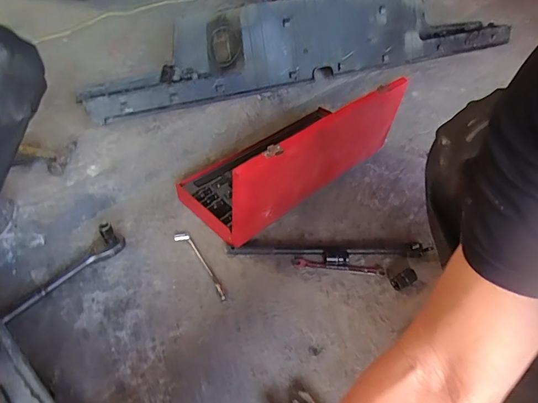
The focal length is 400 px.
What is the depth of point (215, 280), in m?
0.702
